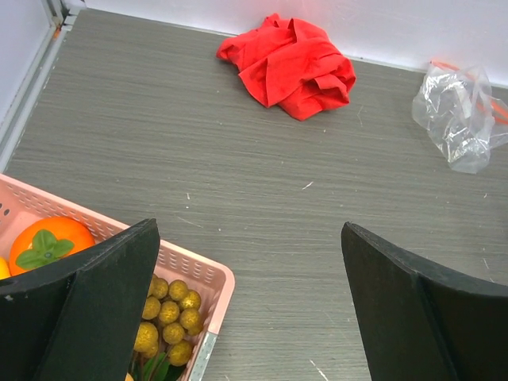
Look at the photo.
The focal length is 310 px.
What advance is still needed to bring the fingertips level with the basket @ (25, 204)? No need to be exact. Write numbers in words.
fourteen centimetres
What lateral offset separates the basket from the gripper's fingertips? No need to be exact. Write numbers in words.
left: twenty-seven centimetres
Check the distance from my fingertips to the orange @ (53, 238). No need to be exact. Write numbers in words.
twenty-seven centimetres
